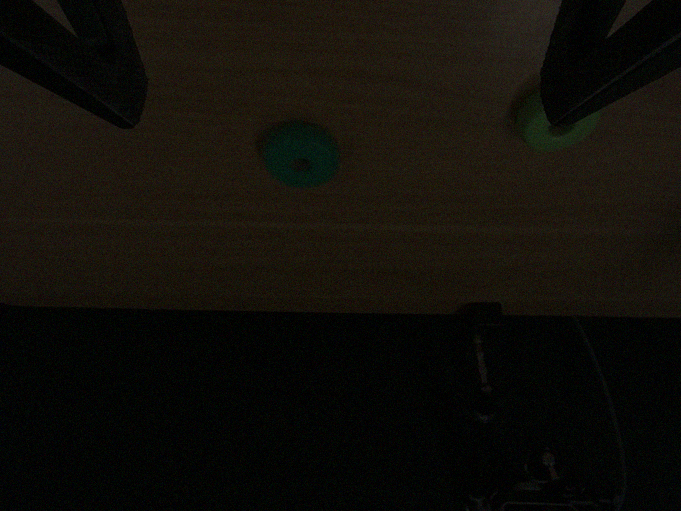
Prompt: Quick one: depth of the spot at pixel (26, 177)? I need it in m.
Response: 0.358

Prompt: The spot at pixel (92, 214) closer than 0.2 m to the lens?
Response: no

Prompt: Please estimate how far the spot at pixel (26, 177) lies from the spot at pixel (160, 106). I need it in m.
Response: 0.166

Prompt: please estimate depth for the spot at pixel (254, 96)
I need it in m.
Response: 0.285

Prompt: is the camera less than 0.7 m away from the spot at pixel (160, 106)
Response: yes

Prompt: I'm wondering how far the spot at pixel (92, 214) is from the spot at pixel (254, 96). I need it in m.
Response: 0.235

